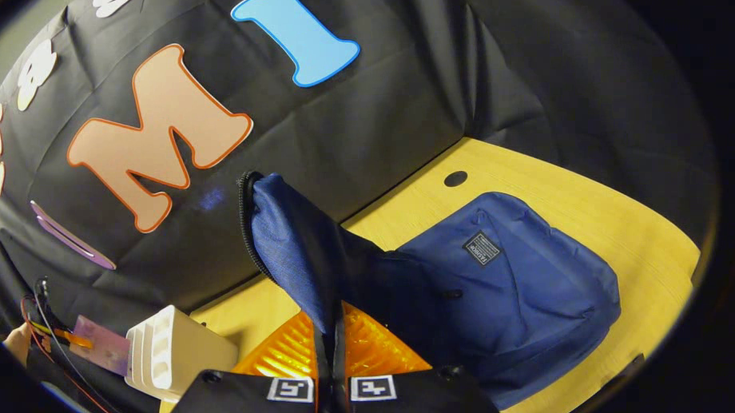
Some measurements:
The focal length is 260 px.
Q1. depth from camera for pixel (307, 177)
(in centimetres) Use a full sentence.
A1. The z-distance from the camera to pixel (307, 177) is 35.6 centimetres.

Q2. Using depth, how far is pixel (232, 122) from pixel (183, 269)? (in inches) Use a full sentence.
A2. Between pixel (232, 122) and pixel (183, 269), the distance is 12.8 inches.

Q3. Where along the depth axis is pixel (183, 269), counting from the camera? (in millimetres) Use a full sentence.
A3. From where the picture was taken, pixel (183, 269) is about 374 millimetres away.

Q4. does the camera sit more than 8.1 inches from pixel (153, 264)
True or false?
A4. True.

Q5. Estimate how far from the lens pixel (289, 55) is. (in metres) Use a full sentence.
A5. The range from the camera to pixel (289, 55) is 0.259 metres.

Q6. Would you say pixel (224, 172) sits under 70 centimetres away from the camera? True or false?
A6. True.

